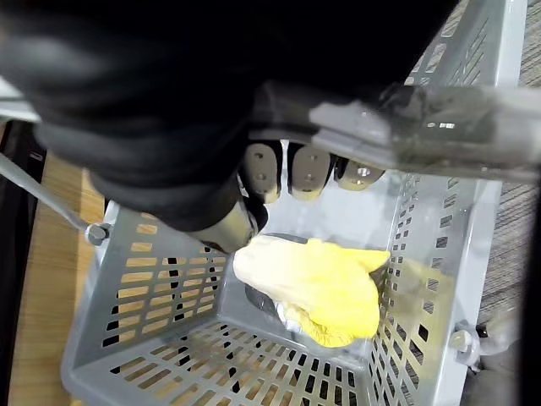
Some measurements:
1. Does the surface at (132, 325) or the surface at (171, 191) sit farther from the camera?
surface at (132, 325)
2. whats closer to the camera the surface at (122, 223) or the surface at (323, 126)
surface at (323, 126)
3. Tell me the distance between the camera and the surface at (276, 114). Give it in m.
0.060
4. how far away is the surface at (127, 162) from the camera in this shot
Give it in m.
0.053
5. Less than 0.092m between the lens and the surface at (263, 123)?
Yes.
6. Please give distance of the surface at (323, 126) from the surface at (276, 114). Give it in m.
0.011
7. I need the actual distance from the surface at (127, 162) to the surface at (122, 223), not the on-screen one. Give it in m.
0.207
